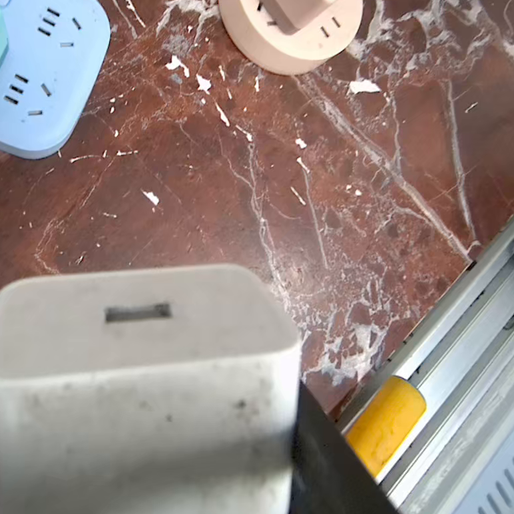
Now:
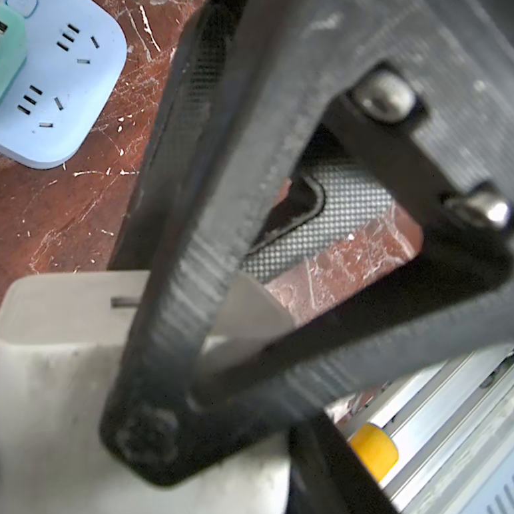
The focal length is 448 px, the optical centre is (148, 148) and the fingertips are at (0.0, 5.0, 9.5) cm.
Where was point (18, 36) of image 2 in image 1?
out of view
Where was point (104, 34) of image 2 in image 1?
[86, 15]
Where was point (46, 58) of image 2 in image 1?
[28, 45]
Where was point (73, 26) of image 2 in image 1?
[53, 9]
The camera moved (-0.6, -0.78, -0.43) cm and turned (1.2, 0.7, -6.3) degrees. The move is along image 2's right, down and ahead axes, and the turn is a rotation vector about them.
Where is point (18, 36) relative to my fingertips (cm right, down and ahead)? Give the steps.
Match in image 1: out of view, so can't triangulate
Depth: about 20.9 cm
Right of the camera: about -6.0 cm
Down from the camera: about -4.9 cm
From the fingertips = (right, down, depth) - fingertips = (-6.0, -4.9, 20.9) - (0.0, 5.0, 9.5) = (-6.0, -9.9, 11.4) cm
Between the fingers? no
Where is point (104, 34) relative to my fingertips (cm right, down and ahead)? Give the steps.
Match in image 1: (86, 15)
Lens distortion: small
With the camera's turn undone = (86, 15) rotated by (-1.2, -0.7, 6.3) degrees = (95, 19)
Disparity in y = 19 - 34 = -15 px
Pixels from centre = 19 - 148 = -129 px
Depth = (focal length * move down - pixels from centre * move ahead) / disparity = (448 * (-0.78) - (-129) * (-0.43)) / (-15) = (-349.44 - 55.47) / (-15) = -404.91 / (-15) = 27.0 cm
Right of the camera: about -2.6 cm
Down from the camera: about -6.4 cm
From the fingertips = (right, down, depth) - fingertips = (-2.6, -6.4, 27.0) - (0.0, 5.0, 9.5) = (-2.6, -11.4, 17.5) cm
Between the fingers? no
